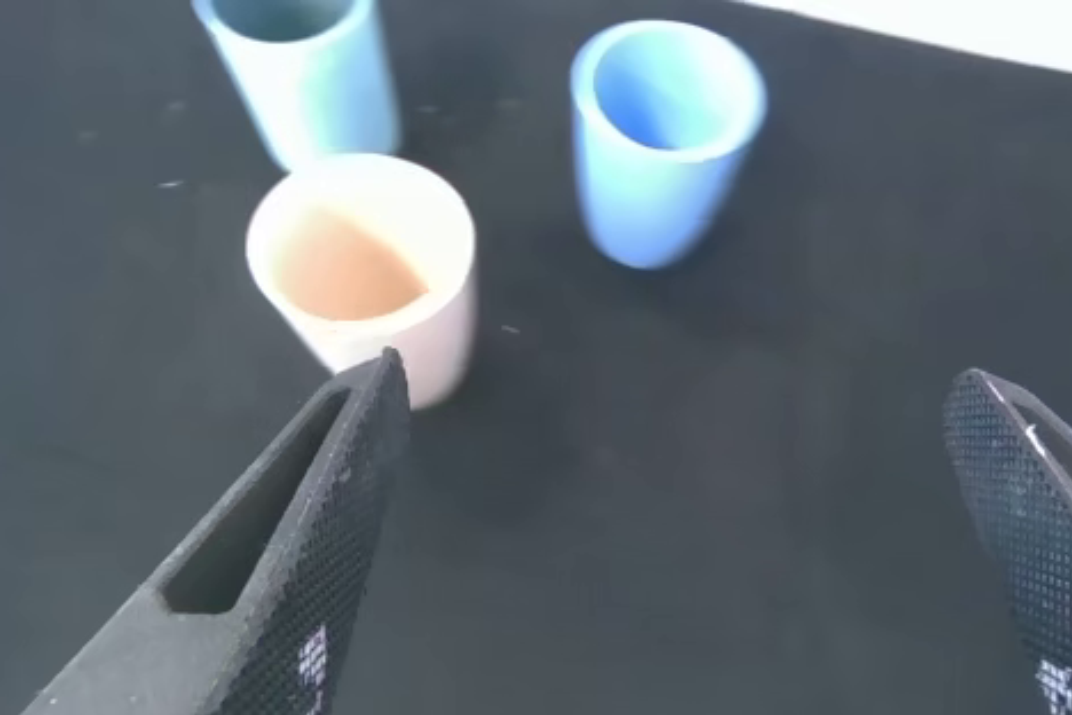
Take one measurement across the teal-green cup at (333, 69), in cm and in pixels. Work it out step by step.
Physical span ≈ 6.9 cm
Opposite edges: (236, 86), (387, 61)
Span in the image = √((387 - 236)² + (86 - 61)²) = 153 px
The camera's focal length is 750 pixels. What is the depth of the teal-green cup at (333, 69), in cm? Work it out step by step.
Depth = focal length × physical span / span in the image = 750 × 6.9 / 153 = 33.8 cm
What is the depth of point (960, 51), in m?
0.503
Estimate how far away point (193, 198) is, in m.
0.380
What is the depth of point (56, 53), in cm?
40.5
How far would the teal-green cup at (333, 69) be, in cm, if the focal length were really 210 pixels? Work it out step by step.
Depth = focal length × physical span / span in the image = 210 × 6.9 / 153 = 9.5 cm
